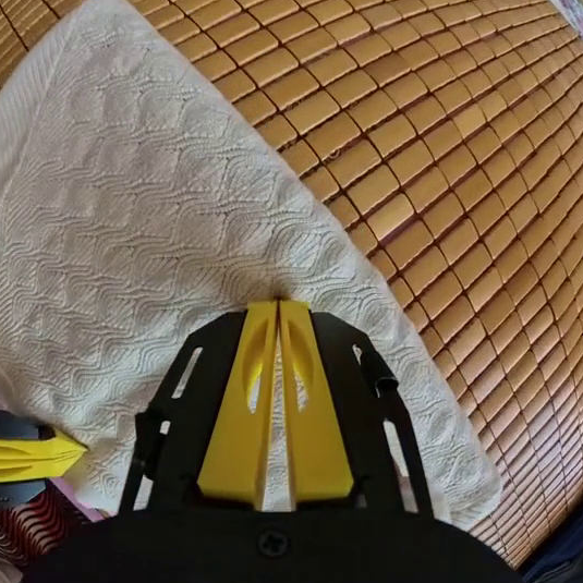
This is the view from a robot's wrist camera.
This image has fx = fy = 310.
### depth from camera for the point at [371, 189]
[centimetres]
19.6

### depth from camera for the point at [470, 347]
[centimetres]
22.1

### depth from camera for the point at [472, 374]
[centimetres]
22.4

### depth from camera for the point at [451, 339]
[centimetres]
21.7

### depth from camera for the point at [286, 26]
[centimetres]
17.7

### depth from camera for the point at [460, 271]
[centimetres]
21.3

